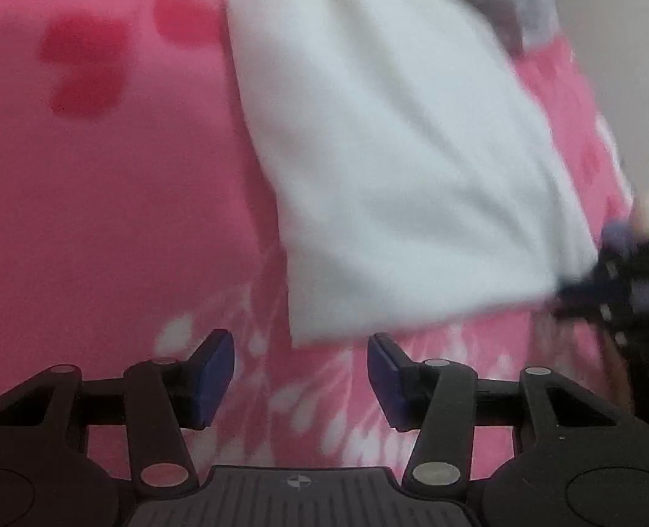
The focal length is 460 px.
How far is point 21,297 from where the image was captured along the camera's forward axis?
0.14 meters

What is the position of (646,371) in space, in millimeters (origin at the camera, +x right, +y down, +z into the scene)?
(294, 103, 336)

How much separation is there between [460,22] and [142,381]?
0.34 m

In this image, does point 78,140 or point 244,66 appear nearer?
point 78,140

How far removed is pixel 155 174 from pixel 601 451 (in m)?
0.18

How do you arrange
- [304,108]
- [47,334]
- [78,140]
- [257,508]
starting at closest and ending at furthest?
[257,508] → [47,334] → [78,140] → [304,108]

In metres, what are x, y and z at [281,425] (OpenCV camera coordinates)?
(-0.017, 0.066, 0.178)

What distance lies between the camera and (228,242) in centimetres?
19.6

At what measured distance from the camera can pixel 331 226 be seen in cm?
19.3

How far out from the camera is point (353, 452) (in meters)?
0.19

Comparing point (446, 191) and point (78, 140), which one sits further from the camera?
point (446, 191)

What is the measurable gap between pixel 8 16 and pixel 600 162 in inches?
28.52

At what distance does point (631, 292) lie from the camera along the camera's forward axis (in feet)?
0.85

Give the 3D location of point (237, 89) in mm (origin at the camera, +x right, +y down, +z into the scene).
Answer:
(-45, -91, 226)

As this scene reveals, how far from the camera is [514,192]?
0.25 m

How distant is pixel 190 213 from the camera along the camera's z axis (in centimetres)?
18.9

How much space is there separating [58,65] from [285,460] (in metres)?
0.20

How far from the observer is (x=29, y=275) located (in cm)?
14.1

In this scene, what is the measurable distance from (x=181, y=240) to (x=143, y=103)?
68mm

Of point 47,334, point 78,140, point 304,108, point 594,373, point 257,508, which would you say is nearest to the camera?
point 257,508

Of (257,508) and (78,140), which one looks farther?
(78,140)

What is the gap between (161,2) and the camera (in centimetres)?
21.2

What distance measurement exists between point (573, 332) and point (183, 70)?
352 mm
